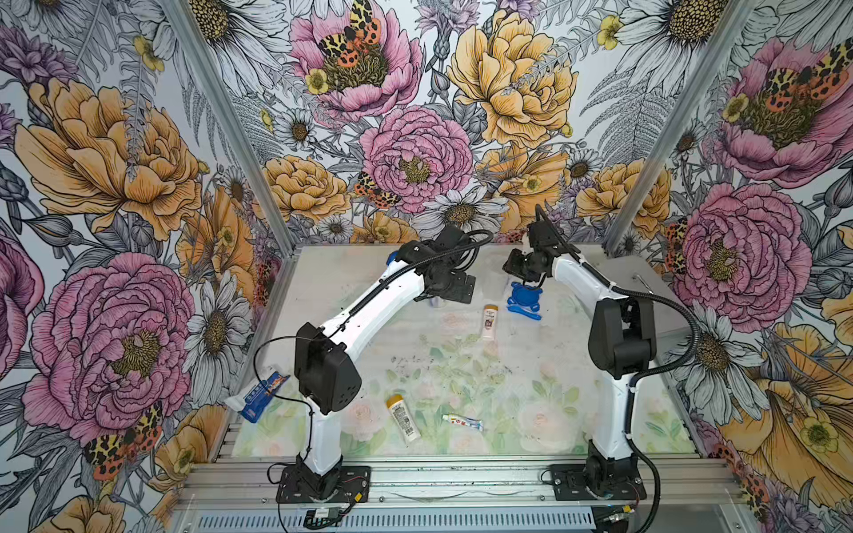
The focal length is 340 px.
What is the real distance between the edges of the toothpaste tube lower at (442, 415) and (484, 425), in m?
0.10
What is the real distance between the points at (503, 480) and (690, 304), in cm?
66.0
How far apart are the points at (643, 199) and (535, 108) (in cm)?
48.5
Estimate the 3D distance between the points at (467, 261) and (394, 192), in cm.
50.6
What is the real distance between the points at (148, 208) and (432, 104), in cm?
68.1
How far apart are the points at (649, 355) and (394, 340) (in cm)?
64.4
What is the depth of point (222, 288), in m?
0.90
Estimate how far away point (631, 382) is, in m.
0.59
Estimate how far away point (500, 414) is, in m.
0.86
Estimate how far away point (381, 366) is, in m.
0.94
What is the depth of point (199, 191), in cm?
80.7
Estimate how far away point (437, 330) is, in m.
1.02
